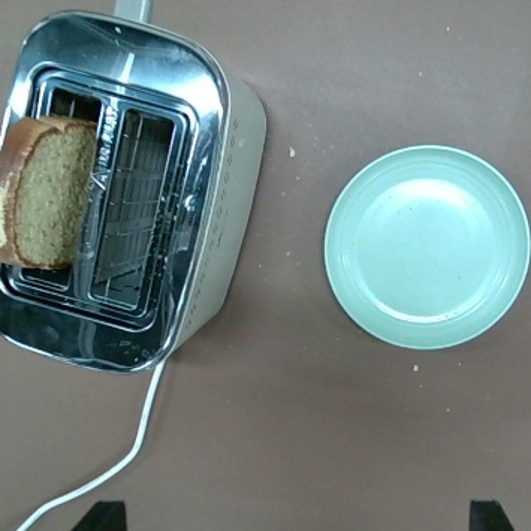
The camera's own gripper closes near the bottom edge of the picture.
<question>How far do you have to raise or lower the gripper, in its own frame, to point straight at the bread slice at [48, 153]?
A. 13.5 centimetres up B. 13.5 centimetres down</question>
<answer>A. 13.5 centimetres up</answer>
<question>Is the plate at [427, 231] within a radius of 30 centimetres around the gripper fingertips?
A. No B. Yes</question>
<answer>A. No</answer>
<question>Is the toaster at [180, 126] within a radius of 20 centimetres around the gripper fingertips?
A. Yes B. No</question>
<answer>B. No</answer>
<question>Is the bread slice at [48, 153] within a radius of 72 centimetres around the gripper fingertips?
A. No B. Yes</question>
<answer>B. Yes</answer>
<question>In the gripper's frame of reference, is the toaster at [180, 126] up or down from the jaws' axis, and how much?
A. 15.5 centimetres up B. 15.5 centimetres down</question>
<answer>A. 15.5 centimetres up</answer>
